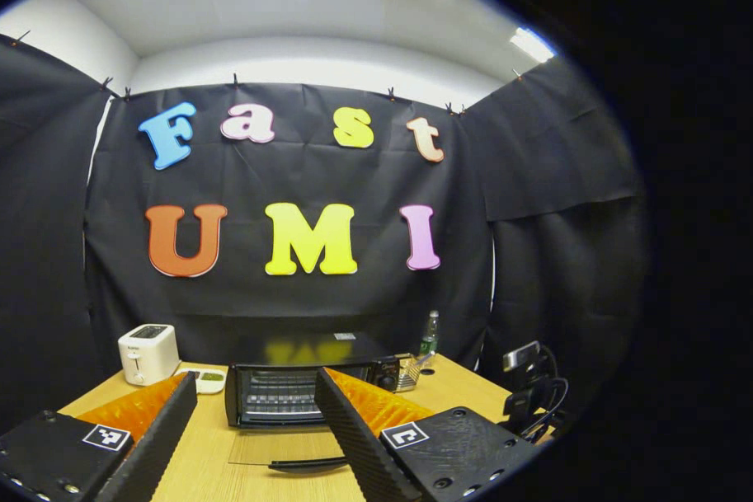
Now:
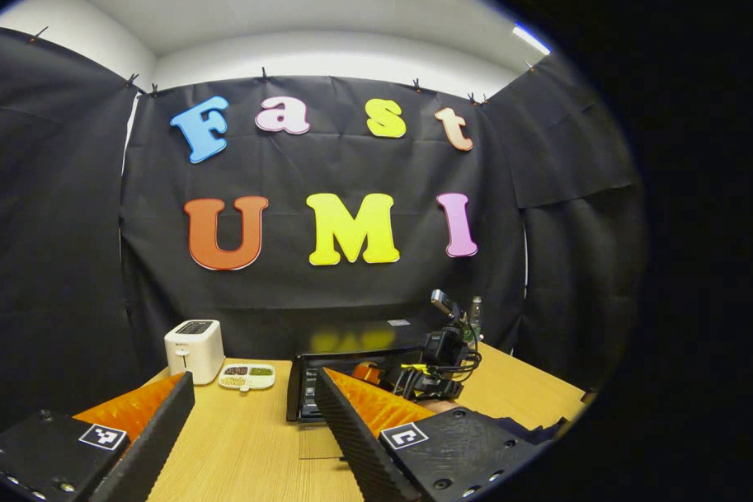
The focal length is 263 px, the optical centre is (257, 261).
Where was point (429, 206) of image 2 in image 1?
[391, 218]
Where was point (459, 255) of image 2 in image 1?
[420, 268]
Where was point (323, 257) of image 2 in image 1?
[279, 267]
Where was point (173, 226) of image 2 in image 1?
[134, 231]
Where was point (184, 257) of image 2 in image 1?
[144, 263]
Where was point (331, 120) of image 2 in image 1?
[297, 129]
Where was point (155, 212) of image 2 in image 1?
[118, 217]
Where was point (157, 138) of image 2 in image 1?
[125, 144]
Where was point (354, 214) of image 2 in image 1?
[312, 225]
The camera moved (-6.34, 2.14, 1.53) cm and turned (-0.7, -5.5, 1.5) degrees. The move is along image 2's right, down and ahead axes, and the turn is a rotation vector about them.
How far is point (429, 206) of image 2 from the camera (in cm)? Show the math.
In image 1: (391, 218)
Lens distortion: too large to triangulate
Estimated depth ≈ 82.5 cm
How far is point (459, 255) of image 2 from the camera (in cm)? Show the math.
In image 1: (420, 268)
Lens distortion: too large to triangulate
Estimated depth ≈ 77.6 cm
